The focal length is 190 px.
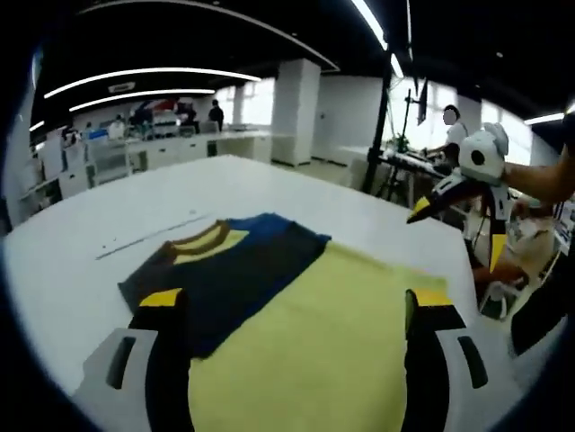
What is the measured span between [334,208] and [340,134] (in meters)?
4.509

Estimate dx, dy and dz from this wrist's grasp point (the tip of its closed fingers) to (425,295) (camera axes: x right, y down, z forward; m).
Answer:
(0.069, -0.008, -0.050)

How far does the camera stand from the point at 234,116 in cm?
530.7

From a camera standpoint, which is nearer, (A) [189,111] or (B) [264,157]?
(B) [264,157]

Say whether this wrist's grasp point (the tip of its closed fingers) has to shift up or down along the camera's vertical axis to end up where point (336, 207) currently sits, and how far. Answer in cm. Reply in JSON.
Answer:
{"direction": "up", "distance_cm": 6.3}

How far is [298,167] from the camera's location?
4.101 metres

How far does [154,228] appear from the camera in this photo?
321mm

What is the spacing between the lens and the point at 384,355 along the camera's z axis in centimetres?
14.5

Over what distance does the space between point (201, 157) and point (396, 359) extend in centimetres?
257.4

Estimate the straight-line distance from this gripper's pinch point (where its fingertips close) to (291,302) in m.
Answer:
0.108

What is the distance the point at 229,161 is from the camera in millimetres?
885

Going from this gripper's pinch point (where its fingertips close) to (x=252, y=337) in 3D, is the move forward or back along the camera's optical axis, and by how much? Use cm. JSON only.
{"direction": "forward", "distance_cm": 3.9}

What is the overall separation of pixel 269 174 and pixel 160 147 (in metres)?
1.878

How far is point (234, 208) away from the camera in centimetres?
43.7

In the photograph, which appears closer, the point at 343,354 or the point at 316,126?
the point at 343,354

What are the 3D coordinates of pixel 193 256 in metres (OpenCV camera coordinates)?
(-0.159, 0.070, 0.262)

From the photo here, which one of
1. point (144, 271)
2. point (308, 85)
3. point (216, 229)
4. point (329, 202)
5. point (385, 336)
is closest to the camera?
point (385, 336)

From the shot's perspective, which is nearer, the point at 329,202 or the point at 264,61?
the point at 329,202

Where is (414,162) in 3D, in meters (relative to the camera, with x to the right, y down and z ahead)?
(0.420, -0.175, 0.564)

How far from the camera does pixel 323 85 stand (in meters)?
4.202

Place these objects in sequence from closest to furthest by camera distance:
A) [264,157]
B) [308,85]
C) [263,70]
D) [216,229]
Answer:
1. [216,229]
2. [264,157]
3. [308,85]
4. [263,70]

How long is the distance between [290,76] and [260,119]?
5.462ft

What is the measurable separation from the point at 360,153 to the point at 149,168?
2.396m

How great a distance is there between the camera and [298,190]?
0.584 m

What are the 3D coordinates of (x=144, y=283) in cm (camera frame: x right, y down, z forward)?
(-21.3, 10.0, 19.2)

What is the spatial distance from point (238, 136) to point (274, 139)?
1361 millimetres

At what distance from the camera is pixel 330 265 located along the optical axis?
285 mm
